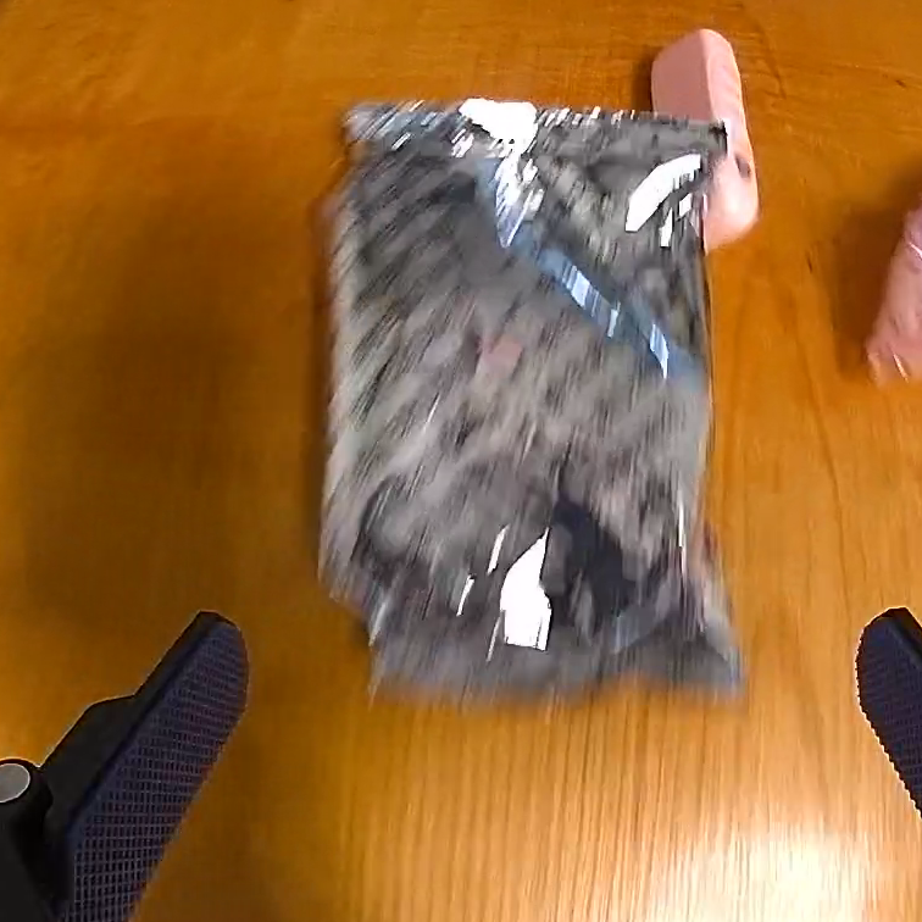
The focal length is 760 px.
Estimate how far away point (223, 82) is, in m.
0.183
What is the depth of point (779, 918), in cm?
13.3
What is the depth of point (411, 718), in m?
0.139
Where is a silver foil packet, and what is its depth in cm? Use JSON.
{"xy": [516, 395], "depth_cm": 14.2}
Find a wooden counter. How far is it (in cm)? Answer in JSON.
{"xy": [187, 200], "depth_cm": 16.9}
